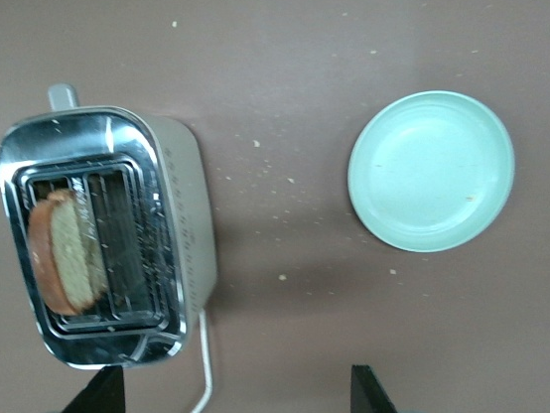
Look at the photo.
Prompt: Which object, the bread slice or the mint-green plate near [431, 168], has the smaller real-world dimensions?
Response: The bread slice

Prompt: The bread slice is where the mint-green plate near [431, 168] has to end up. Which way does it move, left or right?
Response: Left

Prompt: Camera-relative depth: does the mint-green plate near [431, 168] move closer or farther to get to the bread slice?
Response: Closer

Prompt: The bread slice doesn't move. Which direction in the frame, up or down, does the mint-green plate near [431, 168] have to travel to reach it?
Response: Down

